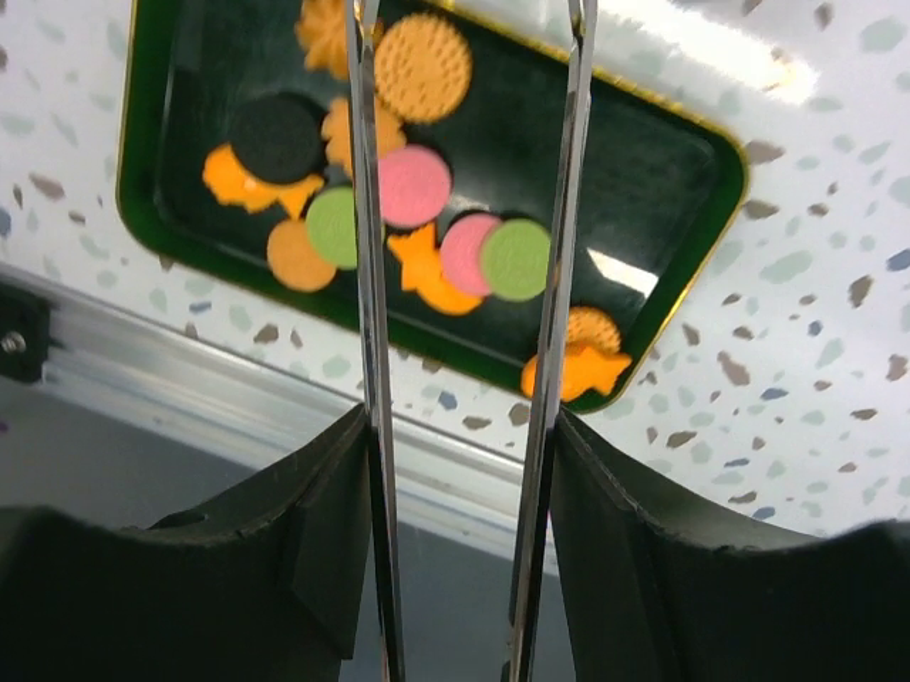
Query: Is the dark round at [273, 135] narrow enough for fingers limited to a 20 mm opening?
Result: No.
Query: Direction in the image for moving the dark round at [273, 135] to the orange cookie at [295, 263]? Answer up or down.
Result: Down.
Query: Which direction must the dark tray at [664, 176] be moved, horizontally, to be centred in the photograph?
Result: Left.
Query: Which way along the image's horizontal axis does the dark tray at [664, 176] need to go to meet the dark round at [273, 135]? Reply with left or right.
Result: Left.
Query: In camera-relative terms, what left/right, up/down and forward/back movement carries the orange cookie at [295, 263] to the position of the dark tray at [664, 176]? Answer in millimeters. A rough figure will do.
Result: Right 208 mm / up 43 mm / back 29 mm.
